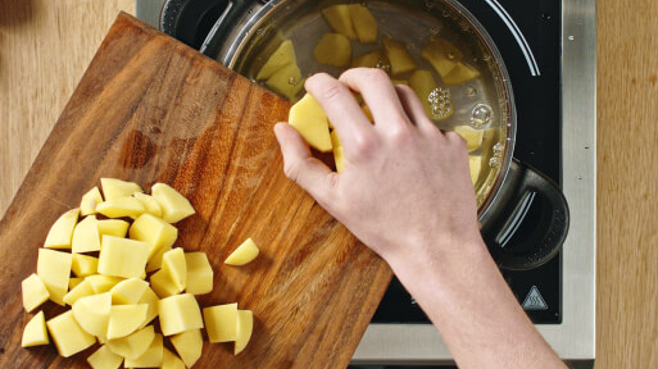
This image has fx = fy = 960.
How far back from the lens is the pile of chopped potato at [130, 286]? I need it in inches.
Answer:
21.9 in
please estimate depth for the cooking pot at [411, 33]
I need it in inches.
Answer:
25.5 in
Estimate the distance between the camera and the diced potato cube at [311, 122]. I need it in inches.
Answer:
22.9 in
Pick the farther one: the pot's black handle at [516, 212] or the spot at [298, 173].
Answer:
The pot's black handle at [516, 212]
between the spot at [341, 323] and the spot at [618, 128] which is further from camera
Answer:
The spot at [618, 128]
